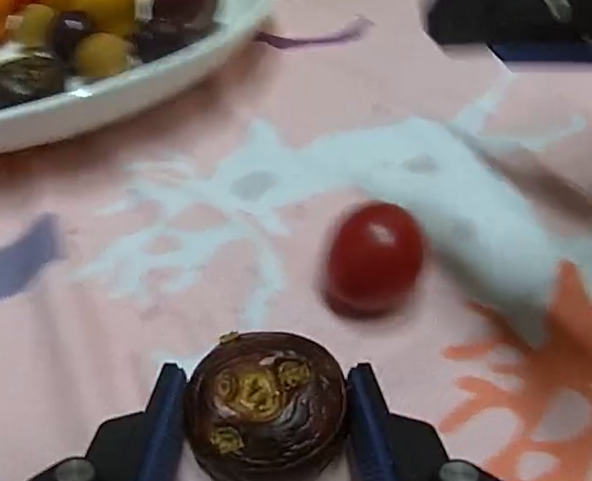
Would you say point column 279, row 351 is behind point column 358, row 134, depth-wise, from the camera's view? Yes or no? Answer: No.
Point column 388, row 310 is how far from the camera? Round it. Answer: 15 cm.
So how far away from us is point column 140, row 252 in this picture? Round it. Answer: 16 cm.
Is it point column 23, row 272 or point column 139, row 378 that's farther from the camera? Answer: Point column 23, row 272.
